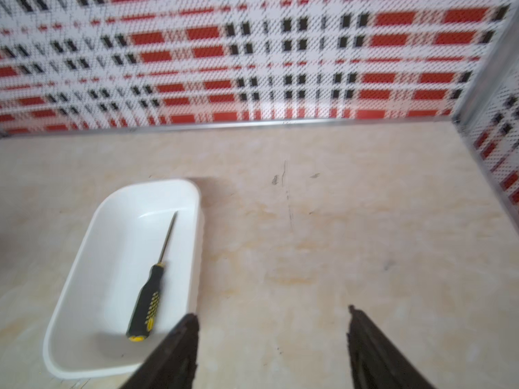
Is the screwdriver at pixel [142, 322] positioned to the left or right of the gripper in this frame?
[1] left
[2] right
1
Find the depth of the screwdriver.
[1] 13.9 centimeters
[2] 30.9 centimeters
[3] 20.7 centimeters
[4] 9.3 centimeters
2
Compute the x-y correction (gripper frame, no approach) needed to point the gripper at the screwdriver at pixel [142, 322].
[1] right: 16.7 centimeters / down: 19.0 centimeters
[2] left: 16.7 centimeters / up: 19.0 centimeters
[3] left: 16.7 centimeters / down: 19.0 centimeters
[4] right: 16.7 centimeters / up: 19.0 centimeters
3
